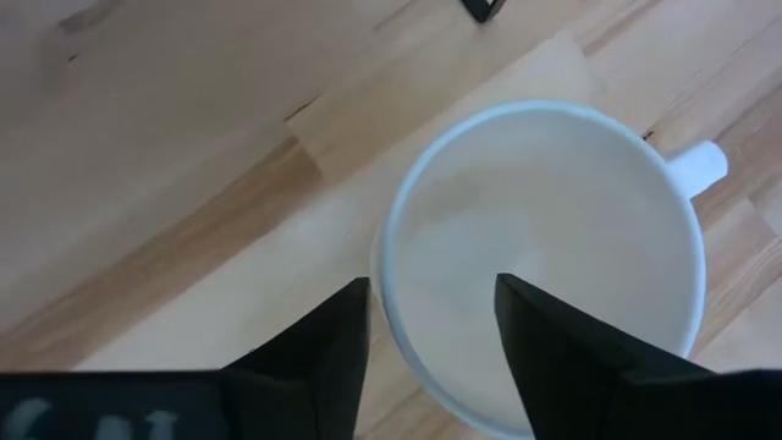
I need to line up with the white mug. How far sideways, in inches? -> Right: 1.8 in.
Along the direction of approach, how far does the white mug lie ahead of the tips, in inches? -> Approximately 1.8 in.
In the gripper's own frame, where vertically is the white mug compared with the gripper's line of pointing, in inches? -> Up: 0.6 in.
